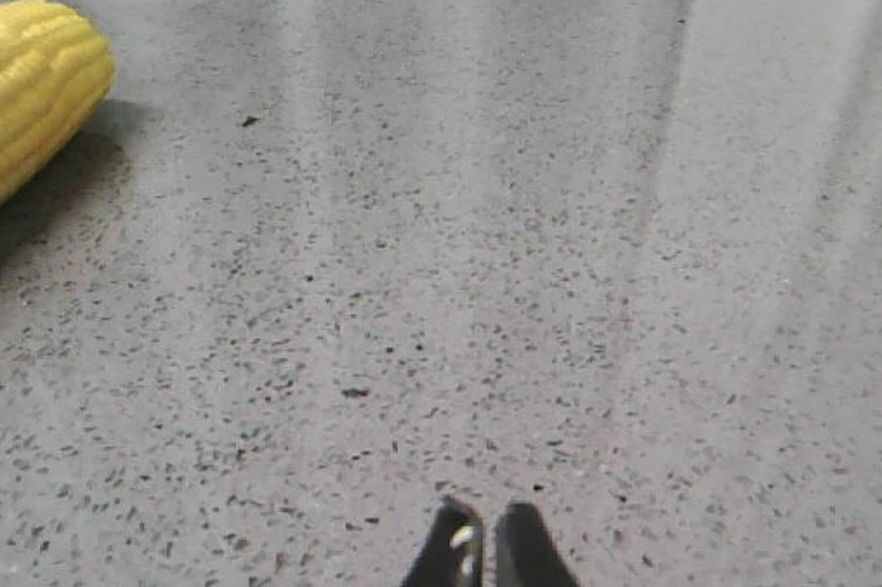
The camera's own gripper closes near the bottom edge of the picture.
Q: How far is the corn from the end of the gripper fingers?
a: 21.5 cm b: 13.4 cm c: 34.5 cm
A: a
